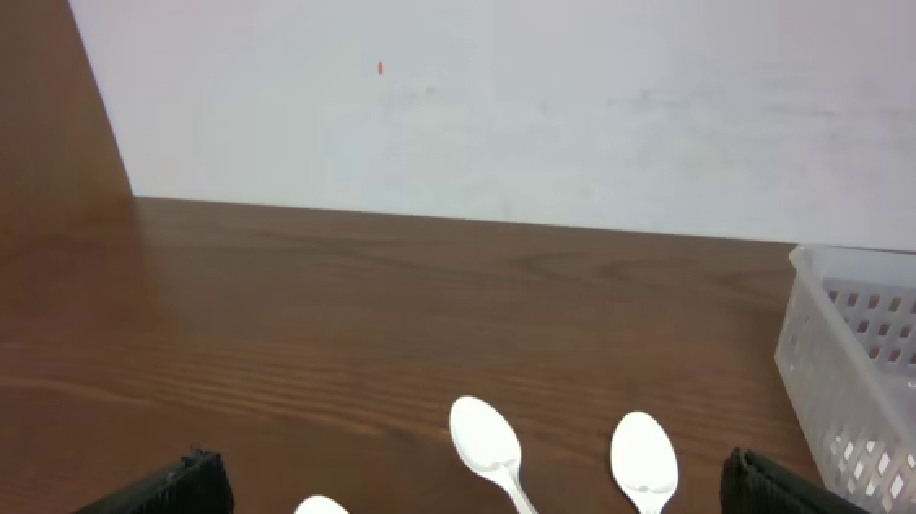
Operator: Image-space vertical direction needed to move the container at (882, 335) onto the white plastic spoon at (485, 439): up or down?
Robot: down
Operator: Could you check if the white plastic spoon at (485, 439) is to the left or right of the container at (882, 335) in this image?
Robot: left
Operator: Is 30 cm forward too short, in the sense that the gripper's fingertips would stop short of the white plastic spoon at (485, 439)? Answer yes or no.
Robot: no
